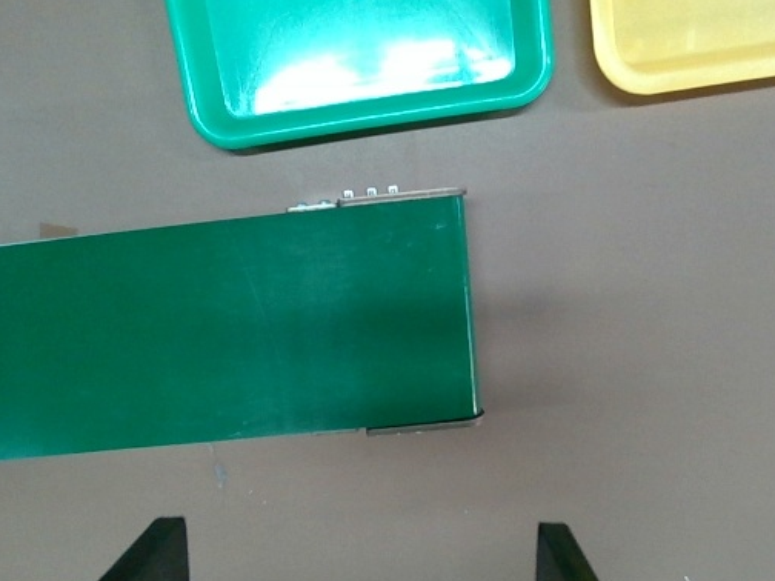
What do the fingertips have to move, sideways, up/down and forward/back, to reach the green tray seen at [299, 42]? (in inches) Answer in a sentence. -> Move the gripper 2.5 in to the left, 8.9 in up and 11.2 in forward.
